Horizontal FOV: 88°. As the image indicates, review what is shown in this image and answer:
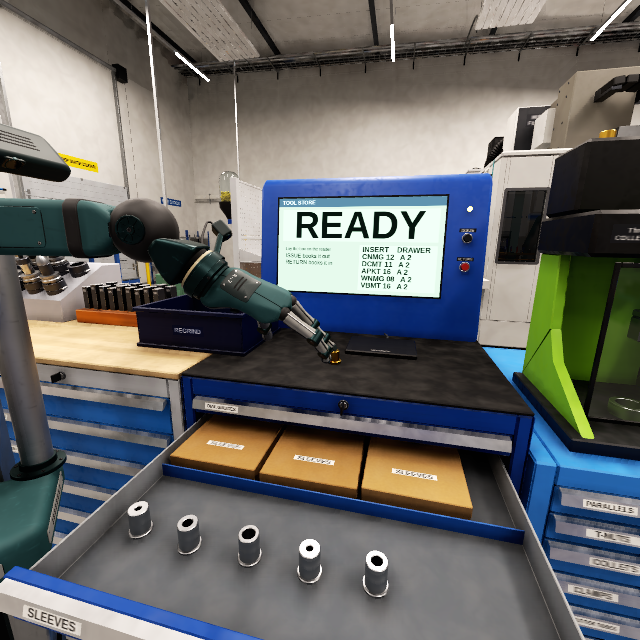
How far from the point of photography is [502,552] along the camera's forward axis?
0.528 metres

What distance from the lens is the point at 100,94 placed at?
28.659 feet

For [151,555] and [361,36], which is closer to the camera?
[151,555]

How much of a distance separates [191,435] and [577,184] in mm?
1024

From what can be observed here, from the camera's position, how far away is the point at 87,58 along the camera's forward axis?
832.1 cm

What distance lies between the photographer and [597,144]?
682mm

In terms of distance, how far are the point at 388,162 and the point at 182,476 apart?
39.931ft

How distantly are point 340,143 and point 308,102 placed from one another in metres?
1.761

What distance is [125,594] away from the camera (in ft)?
1.506

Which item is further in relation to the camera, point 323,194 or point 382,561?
point 323,194

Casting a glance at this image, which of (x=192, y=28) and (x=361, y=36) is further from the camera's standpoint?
(x=361, y=36)

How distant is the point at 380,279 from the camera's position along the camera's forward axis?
3.669 feet

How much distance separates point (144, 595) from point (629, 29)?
46.544ft

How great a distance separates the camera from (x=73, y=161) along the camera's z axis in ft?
26.702

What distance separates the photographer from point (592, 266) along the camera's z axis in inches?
33.87

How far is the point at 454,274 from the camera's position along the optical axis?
42.00 inches

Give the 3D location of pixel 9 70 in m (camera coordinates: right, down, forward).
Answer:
(-6.328, -5.085, 6.724)

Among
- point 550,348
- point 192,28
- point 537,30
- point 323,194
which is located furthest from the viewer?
point 537,30

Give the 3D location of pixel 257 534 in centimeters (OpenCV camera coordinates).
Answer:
(-9.5, 32.7, 50.4)

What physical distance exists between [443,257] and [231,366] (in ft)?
2.417

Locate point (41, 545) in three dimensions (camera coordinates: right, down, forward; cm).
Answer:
(-46.1, 37.3, 54.6)

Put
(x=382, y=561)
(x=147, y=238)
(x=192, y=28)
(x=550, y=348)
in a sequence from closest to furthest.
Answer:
(x=147, y=238) → (x=382, y=561) → (x=550, y=348) → (x=192, y=28)

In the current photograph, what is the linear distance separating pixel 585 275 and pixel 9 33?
10.722 m
